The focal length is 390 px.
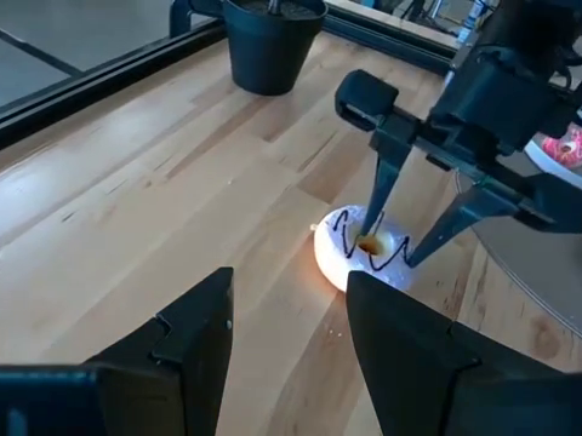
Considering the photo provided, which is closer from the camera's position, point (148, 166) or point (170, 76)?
point (148, 166)

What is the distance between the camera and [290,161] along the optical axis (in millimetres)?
420

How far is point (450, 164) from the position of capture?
0.972 ft

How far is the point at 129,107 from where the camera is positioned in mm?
435

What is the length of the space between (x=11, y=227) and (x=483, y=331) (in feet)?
1.253

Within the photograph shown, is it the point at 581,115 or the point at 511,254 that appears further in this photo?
the point at 581,115

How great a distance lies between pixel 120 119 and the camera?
0.418 m

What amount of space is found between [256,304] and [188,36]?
0.439 meters

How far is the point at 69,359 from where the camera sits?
9.34 inches

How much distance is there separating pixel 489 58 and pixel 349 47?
0.461m

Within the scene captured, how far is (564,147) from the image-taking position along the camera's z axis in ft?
1.648

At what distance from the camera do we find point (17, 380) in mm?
32

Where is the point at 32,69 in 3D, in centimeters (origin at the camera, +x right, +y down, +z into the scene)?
(-141.5, -81.2, 203.9)

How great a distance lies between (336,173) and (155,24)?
2783mm

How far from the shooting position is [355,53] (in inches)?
25.72

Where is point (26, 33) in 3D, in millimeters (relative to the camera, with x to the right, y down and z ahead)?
(-1632, -1139, 2295)

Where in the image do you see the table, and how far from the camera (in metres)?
(290,316), 0.292 metres

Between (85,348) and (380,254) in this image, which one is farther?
(380,254)
